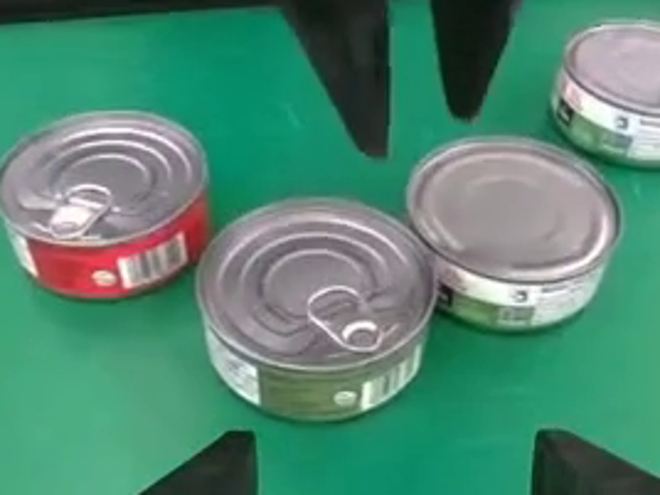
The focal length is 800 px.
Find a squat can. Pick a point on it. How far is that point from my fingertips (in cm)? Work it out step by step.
Where the fingertips would meet: pixel (406, 460), depth ~ 11.0 cm
Squat can: pixel (513, 210), depth ~ 31.4 cm
Forward = object depth - fingertip depth = 31.4 - 11.0 = 20.4 cm
Right of the fingertips ~ 6.1 cm
Down from the fingertips ~ -6.2 cm
Straight-line distance = sqrt(forward**2 + right**2 + down**2) = sqrt(20.4**2 + 6.1**2 + (-6.2)**2) = 22.2 cm
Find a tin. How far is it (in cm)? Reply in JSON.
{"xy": [104, 178], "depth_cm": 31.9}
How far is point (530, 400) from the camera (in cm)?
29.1
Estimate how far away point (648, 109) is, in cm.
36.3
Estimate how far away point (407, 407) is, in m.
0.29
